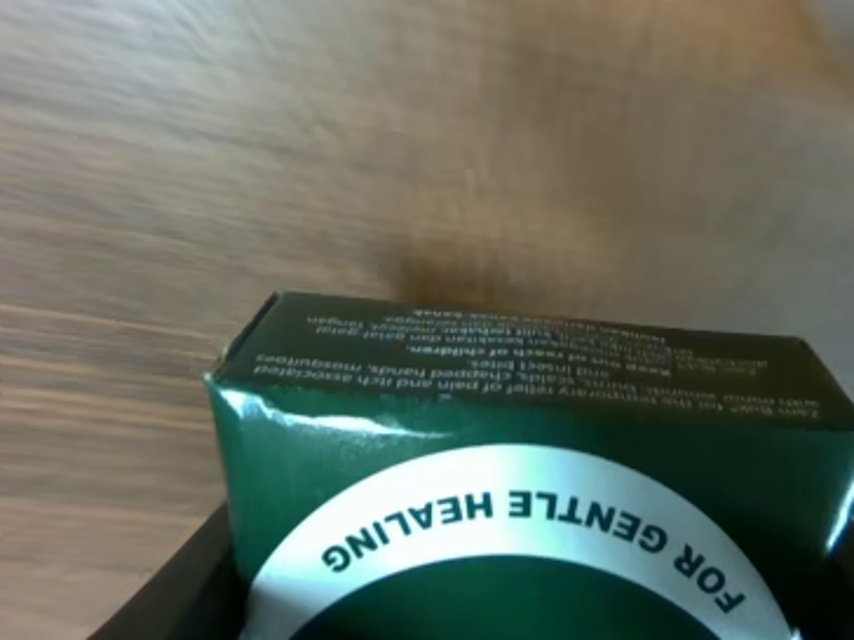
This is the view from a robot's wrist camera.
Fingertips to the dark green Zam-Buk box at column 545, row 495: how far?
1.2 in.
